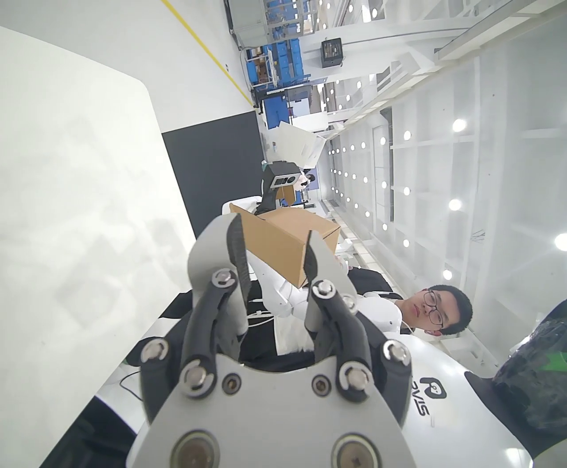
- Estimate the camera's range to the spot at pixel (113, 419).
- 67.1cm.
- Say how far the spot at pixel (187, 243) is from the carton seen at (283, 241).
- 49.9cm.
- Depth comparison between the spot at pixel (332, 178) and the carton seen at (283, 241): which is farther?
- The spot at pixel (332, 178).
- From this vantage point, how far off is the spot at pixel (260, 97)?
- 586.1cm.
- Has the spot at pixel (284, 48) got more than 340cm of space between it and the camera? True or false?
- True.
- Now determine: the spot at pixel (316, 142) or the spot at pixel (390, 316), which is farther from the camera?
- The spot at pixel (316, 142).
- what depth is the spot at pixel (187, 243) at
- 69.6cm.
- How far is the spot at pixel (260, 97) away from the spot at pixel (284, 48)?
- 128.1cm.
